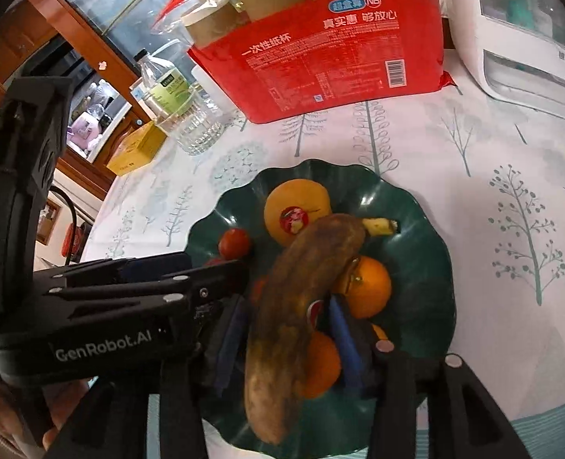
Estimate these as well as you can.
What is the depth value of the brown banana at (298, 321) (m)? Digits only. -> 0.11
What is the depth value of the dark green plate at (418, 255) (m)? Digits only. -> 0.14
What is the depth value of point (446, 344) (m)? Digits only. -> 0.11
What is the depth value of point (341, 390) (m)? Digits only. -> 0.13
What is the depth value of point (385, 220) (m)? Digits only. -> 0.15
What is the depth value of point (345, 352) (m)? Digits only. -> 0.08
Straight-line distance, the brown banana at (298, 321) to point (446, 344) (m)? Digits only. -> 0.09
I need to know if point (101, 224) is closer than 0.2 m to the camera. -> no
